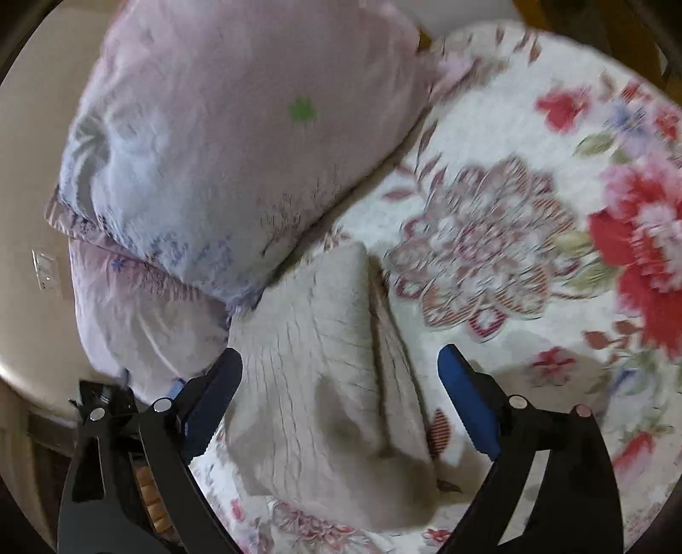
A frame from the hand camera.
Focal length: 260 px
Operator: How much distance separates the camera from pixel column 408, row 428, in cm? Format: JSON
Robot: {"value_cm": 14.0}
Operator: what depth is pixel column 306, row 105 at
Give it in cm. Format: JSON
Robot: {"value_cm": 19.1}
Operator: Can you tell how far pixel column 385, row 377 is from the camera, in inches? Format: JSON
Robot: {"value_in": 6.6}
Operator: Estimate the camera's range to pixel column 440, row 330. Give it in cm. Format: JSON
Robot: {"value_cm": 14.7}
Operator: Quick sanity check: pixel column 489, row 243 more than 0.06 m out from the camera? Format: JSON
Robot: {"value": true}
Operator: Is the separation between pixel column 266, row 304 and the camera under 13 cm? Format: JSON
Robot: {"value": false}
